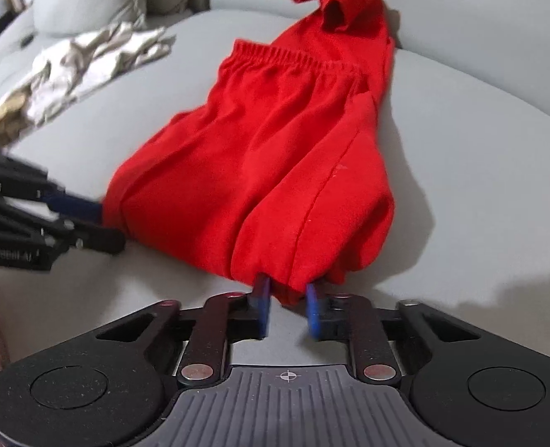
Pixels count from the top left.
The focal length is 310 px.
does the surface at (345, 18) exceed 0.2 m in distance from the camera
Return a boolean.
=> true
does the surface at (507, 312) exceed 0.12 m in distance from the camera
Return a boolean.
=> true
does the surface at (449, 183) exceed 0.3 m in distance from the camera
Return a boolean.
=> false
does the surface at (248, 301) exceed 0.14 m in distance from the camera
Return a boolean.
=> false
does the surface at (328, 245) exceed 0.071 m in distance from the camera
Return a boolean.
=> true
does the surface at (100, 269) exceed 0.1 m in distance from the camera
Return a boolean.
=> true
